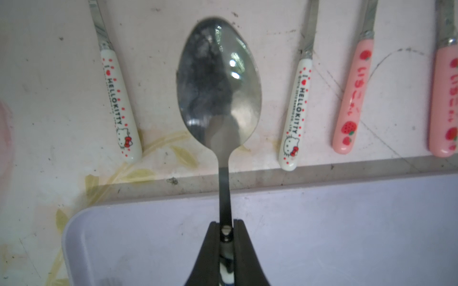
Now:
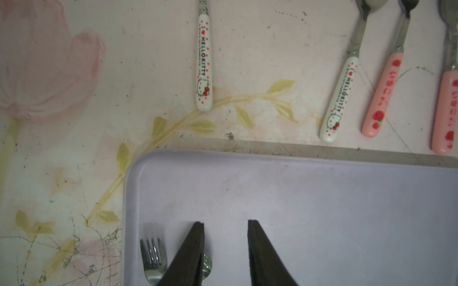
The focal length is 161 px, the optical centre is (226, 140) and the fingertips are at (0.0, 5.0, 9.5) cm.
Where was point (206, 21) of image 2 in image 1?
[109, 58]
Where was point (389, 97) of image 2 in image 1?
[360, 101]
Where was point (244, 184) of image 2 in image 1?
[200, 225]
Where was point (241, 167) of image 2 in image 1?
[192, 208]
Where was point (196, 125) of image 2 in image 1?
[133, 176]
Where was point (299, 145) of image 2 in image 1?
[258, 174]
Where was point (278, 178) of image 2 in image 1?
[239, 213]
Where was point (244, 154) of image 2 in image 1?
[194, 197]
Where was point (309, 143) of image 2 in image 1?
[268, 170]
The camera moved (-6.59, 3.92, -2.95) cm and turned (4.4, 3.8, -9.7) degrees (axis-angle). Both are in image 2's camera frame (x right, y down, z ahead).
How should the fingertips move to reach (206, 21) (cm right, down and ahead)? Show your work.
In image 1: (109, 58)
Lens distortion: small
With the camera's turn undone = (109, 58) rotated by (-4.4, -3.8, 9.7) degrees = (112, 50)
Shift in x = 112 - 206 = -94 px
Pixels from centre = 112 - 226 = -114 px
Depth = (focal length · move right - pixels from centre · move ahead) / shift = (161 · (-6.59) - (-114) · (-2.95)) / (-94) = (-1060.99 - 336.3) / (-94) = -1397.29 / (-94) = 14.9 cm
Right of the camera ≈ -1.9 cm
Down from the camera ≈ -10.3 cm
Offset = (right, down, depth) - fingertips = (-1.9, -10.3, 14.9) - (0.0, 5.0, 9.5) = (-1.9, -15.3, 5.4) cm
Is that point where the fingertips would close? no
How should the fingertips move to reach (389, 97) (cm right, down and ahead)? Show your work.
In image 1: (360, 101)
Lens distortion: small
With the camera's turn undone = (360, 101) rotated by (-4.4, -3.8, 9.7) degrees = (345, 136)
Shift in x = 345 - 389 = -44 px
Pixels from centre = 345 - 226 = 119 px
Depth = (focal length · move right - pixels from centre · move ahead) / shift = (161 · (-6.59) - 119 · (-2.95)) / (-44) = (-1060.99 - (-351.05)) / (-44) = -709.94 / (-44) = 16.1 cm
Right of the camera ≈ 16.4 cm
Down from the camera ≈ -4.0 cm
Offset = (right, down, depth) - fingertips = (16.4, -4.0, 16.1) - (0.0, 5.0, 9.5) = (16.4, -9.0, 6.6) cm
Is that point where the fingertips would close? no
